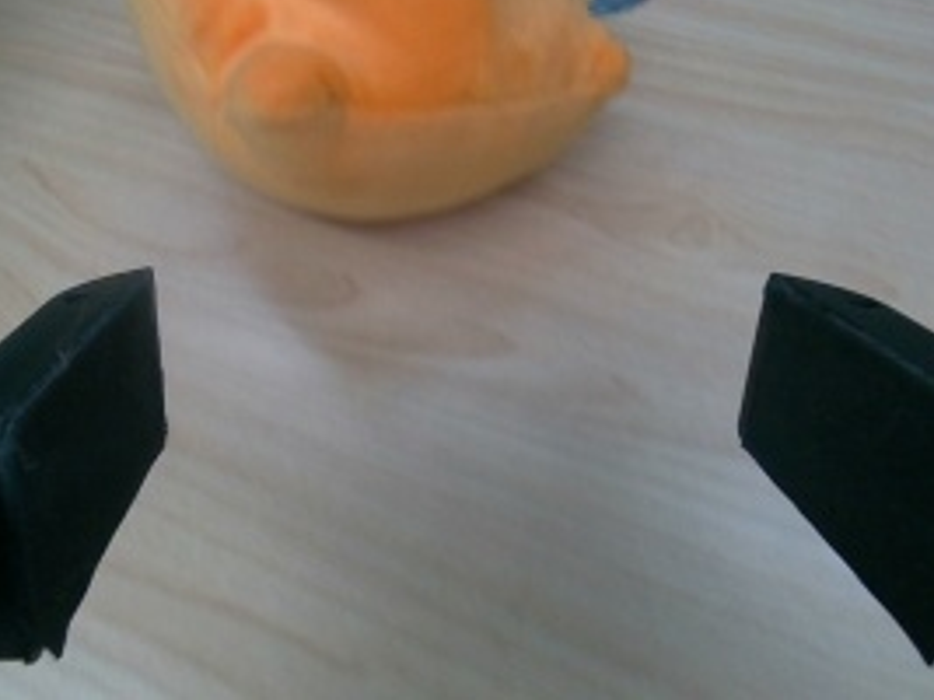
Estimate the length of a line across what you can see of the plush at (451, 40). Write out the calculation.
Real size ≈ 12.5 cm
Edges: (145, 40), (617, 40)
Apparent size = 617 - 145 = 472 px
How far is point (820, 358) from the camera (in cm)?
8.5
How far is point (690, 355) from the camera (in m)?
0.215
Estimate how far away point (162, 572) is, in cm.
20.0
